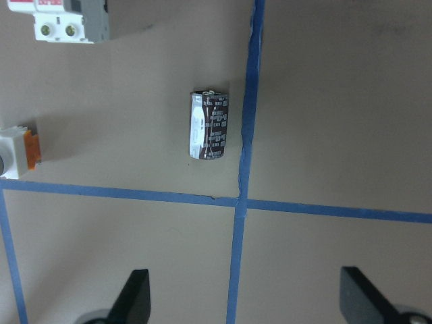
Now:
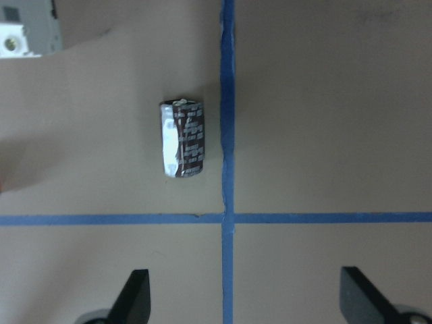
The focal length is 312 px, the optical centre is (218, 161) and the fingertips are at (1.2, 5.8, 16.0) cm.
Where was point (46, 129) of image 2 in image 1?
[87, 108]
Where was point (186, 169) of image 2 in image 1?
[209, 152]
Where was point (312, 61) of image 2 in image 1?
[330, 65]
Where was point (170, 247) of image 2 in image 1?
[185, 225]
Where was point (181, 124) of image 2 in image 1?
[208, 111]
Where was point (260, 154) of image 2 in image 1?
[276, 146]
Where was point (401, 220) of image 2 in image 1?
[402, 219]
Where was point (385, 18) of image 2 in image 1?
[399, 32]
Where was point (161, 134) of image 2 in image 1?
[190, 119]
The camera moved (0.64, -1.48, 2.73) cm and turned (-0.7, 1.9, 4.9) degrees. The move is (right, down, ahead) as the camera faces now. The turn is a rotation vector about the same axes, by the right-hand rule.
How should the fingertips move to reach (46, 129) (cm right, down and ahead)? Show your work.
Same point in image 1: (87, 108)
Lens distortion: small
Corrected for the turn = (87, 108) rotated by (0.7, -1.9, -4.9) degrees = (70, 115)
Disparity in x = 70 - 46 = 24 px
Pixels from centre = 70 - 218 = -148 px
Depth = (focal length * move right - pixels from centre * move ahead) / disparity = (312 * 0.64 - (-148) * 2.73) / 24 = (199.68 - (-404.04)) / 24 = 603.72 / 24 = 25.2 cm
Right of the camera = (x - centre x) * depth / focal length = (46 - 218) * 25.2 / 312 = -13.9 cm
Down from the camera = (y - centre y) * depth / focal length = (129 - 161) * 25.2 / 312 = -2.6 cm
From the fingertips = (right, down, depth) - fingertips = (-13.9, -2.6, 25.2) - (1.2, 5.8, 16.0) = (-15.1, -8.4, 9.2) cm
Would the fingertips close on that exact spot? no
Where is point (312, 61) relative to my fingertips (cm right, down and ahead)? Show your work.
Same point in image 1: (330, 65)
Lens distortion: small
Corrected for the turn = (330, 65) rotated by (0.7, -1.9, -4.9) degrees = (310, 53)
Disparity in y = 53 - 61 = -8 px, too small to triangulate
Depth ≈ 22.7 cm
Right of the camera = (x - centre x) * depth / focal length = (312 - 218) * 22.7 / 312 = 6.8 cm
Down from the camera = (y - centre y) * depth / focal length = (61 - 161) * 22.7 / 312 = -7.3 cm
From the fingertips = (right, down, depth) - fingertips = (6.8, -7.3, 22.7) - (1.2, 5.8, 16.0) = (5.6, -13.1, 6.7) cm
Would the fingertips close on that exact spot? no
